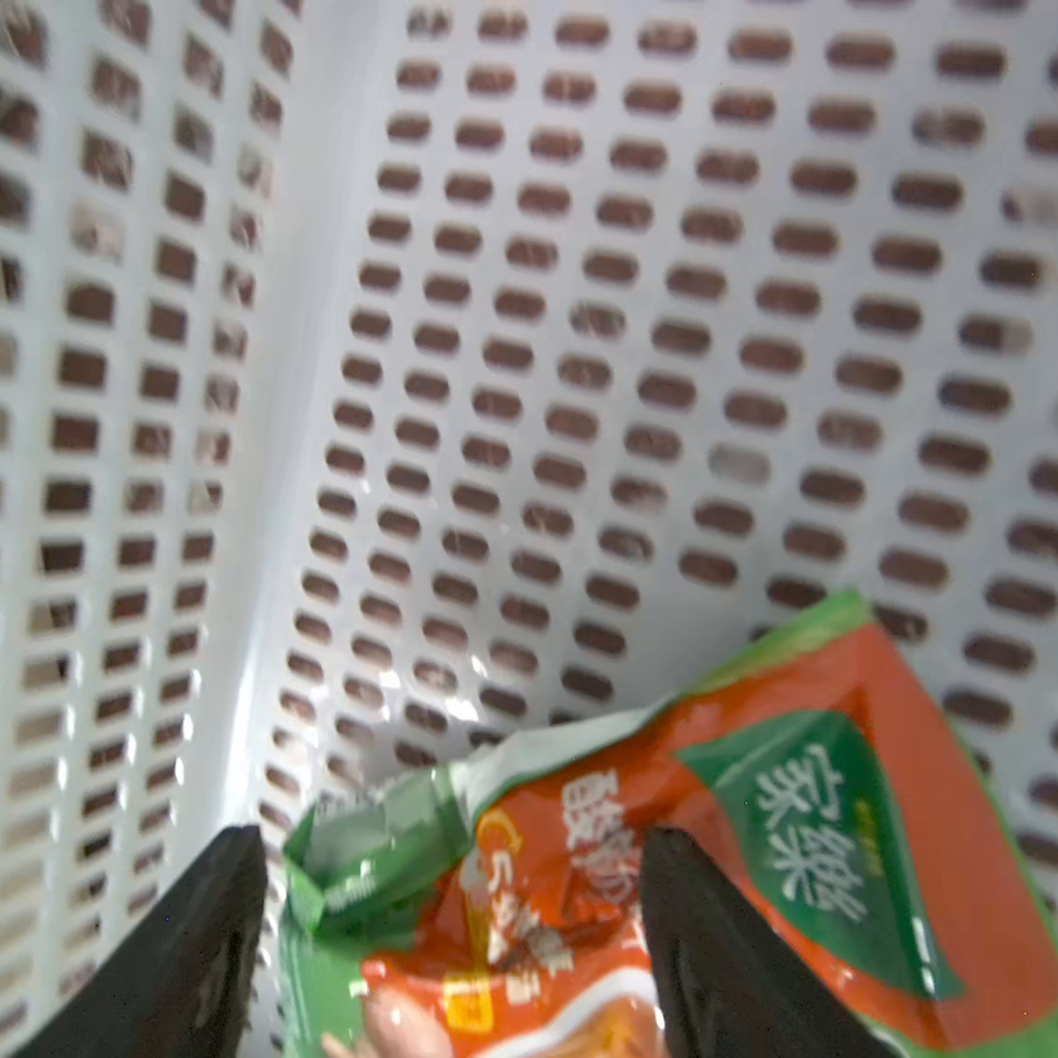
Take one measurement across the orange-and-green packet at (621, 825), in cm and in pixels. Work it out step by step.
Real size ≈ 13.1 cm
Edges: (300, 825), (1001, 825)
Apparent size = 1001 − 300 = 701 px
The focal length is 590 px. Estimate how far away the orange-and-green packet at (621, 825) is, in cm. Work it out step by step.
Distance from the camera = focal length × real size ÷ apparent size = 590 × 13.1 ÷ 701 = 11.0 cm
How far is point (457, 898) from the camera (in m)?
0.114
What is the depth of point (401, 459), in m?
0.129
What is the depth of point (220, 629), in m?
0.135
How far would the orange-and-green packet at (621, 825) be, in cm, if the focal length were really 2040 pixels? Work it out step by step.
Distance from the camera = focal length × real size ÷ apparent size = 2040 × 13.1 ÷ 701 = 38.1 cm
